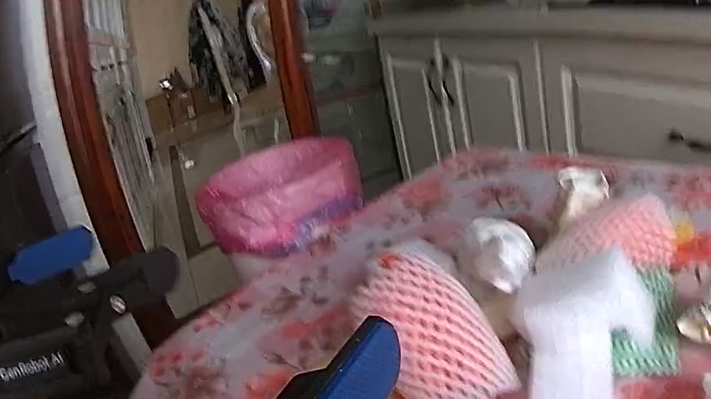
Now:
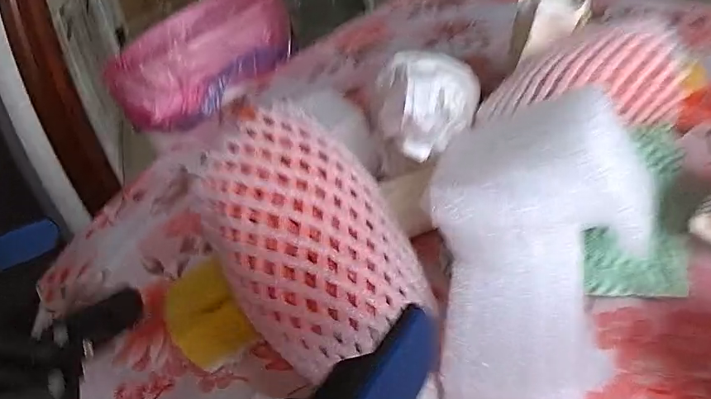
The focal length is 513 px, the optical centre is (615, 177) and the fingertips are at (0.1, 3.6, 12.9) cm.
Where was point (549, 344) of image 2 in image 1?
out of view
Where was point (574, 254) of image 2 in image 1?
[607, 346]
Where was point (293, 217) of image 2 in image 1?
[436, 323]
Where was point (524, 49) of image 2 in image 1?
[563, 217]
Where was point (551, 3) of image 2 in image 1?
[583, 185]
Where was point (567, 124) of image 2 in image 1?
[601, 269]
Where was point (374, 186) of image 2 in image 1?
[477, 306]
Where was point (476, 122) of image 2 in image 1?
[536, 268]
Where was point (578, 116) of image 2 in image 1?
[608, 265]
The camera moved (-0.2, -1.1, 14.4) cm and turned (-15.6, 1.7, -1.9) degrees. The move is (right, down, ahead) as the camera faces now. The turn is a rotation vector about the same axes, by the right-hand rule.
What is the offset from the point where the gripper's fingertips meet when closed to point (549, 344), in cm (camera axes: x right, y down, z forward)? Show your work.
In image 1: out of view, so can't triangulate
Estimated depth: about 18.1 cm
Right of the camera: about -2.4 cm
Down from the camera: about 6.1 cm
Offset = (right, down, depth) - fingertips = (-2.4, 6.1, 18.1) - (0.1, 3.6, 12.9) = (-2.5, 2.5, 5.2) cm
Would the fingertips close on that exact spot? no
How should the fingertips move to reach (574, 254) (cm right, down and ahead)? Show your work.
In image 1: (607, 346)
Lens distortion: too large to triangulate
Estimated depth: about 19.3 cm
Right of the camera = (x - centre x) * depth / focal length = (574 - 615) * 19.3 / 513 = -1.5 cm
Down from the camera = (y - centre y) * depth / focal length = (254 - 177) * 19.3 / 513 = 2.9 cm
Offset = (right, down, depth) - fingertips = (-1.5, 2.9, 19.3) - (0.1, 3.6, 12.9) = (-1.6, -0.7, 6.4) cm
Would the fingertips close on that exact spot? no
